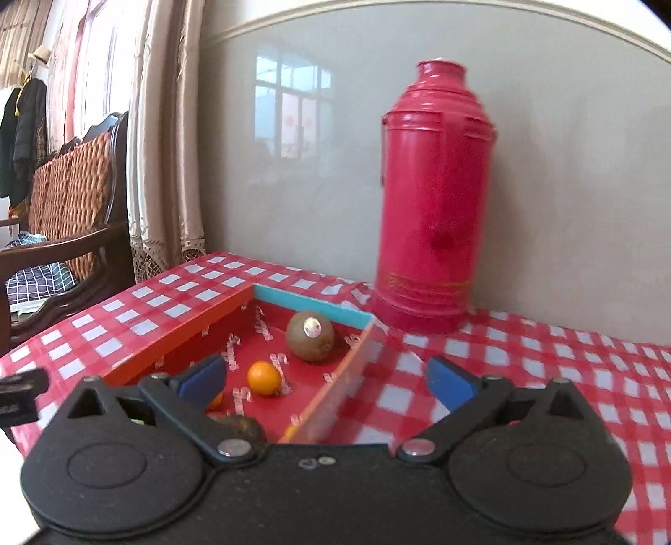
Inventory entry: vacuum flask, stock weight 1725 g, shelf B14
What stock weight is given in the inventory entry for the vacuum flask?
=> 1725 g
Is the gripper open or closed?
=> The gripper is open, with its two blue-padded fingers apart.
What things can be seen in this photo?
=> A red thermos, a shallow box with round fruit in it, a checked tablecloth, a wooden chair, curtains, hanging dark clothes and a black gripper with blue pads.
Roughly how far is the sticker seen at (312, 325) from the shallow red cardboard box seen at (176, 336) in the actual scene?
=> Measured in 3D, the distance from the sticker seen at (312, 325) to the shallow red cardboard box seen at (176, 336) is 14.9 centimeters.
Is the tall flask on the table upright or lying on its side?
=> Standing upright
